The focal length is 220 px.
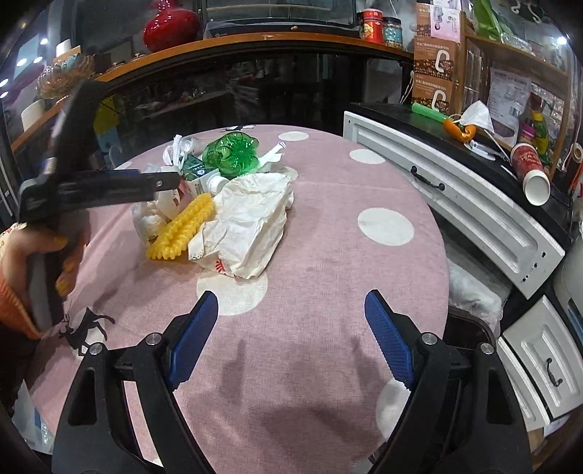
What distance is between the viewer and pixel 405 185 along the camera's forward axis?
31.9cm

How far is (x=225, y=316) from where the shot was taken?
177 mm

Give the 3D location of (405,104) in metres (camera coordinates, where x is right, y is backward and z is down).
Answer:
(0.473, -0.736, -0.550)

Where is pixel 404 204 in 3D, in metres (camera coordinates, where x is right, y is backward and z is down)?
(0.156, -0.282, -0.044)

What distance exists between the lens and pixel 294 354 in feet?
0.498

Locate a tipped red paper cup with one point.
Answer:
(530, 171)

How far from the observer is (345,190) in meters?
0.309

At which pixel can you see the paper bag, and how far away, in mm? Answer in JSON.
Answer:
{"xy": [251, 222], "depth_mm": 201}

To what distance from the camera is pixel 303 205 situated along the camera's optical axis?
0.287 meters

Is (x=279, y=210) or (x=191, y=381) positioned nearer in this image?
(x=191, y=381)

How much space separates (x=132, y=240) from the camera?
252mm

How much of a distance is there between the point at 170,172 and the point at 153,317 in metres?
0.143

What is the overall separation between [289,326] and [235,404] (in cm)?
7.8

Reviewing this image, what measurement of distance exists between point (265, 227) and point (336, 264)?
3.01 inches

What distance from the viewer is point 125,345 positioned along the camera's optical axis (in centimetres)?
14.8

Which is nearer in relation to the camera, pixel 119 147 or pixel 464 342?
pixel 464 342

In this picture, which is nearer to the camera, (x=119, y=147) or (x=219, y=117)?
(x=119, y=147)

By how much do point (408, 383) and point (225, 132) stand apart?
0.657 metres

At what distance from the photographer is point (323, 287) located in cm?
19.6
